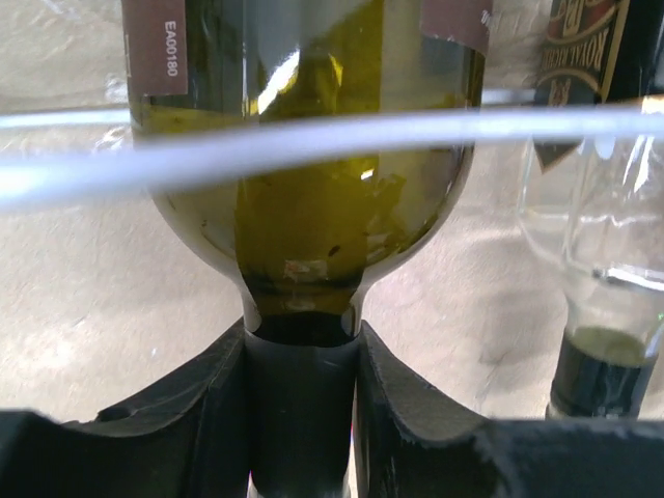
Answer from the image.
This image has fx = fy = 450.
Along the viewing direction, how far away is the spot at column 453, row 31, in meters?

around 0.080m

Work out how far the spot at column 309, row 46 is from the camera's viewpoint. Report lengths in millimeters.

around 73mm

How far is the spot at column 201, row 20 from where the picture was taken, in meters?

around 0.074m

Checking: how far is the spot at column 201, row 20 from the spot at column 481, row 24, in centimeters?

around 5.2cm

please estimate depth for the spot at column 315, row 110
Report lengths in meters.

around 0.076m

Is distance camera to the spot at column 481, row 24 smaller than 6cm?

no

